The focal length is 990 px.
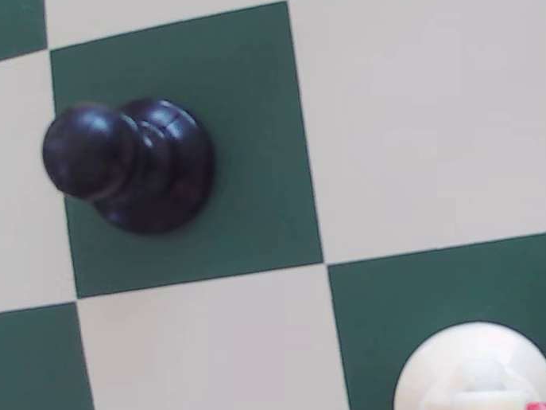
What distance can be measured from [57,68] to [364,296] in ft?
0.19

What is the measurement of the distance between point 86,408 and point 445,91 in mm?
69

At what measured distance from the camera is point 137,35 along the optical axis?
140 millimetres

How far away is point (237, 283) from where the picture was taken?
13.6 centimetres

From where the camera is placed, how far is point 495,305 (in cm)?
13.0

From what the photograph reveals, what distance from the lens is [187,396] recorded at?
0.449 ft

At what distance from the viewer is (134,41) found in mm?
140

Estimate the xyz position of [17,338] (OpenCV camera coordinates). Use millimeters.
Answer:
(-39, 20, 142)

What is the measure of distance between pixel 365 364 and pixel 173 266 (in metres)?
0.03

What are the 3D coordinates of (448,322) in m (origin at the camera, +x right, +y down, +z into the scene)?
(0.024, 0.016, 0.131)

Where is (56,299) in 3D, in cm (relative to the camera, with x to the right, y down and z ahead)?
(-3.2, 1.4, 14.1)

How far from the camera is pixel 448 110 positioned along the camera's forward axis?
0.432 ft

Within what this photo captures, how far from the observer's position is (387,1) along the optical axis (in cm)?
13.4

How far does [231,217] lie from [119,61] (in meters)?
0.03

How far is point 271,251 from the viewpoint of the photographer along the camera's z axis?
0.14 metres

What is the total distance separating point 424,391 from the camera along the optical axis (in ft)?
0.41

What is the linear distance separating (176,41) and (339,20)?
2.4 cm

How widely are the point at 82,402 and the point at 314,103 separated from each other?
0.180ft
